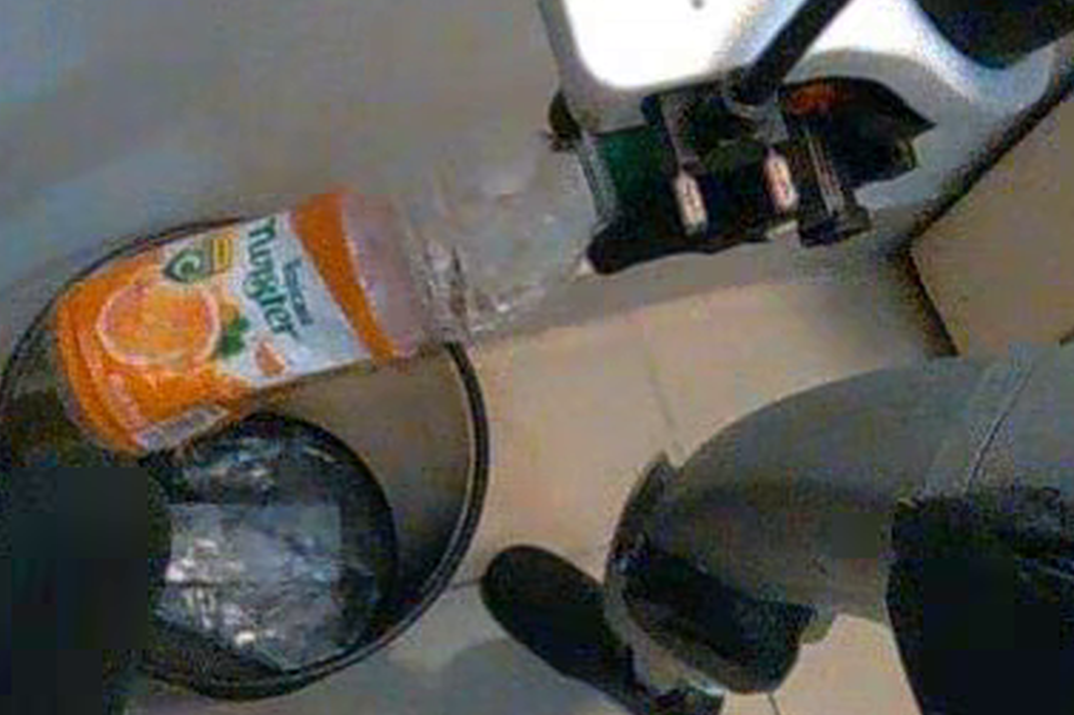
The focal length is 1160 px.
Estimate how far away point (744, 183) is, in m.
0.22
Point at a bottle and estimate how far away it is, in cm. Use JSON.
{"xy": [189, 329], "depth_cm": 35.5}
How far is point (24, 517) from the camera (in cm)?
8.2
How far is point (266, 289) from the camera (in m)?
0.35
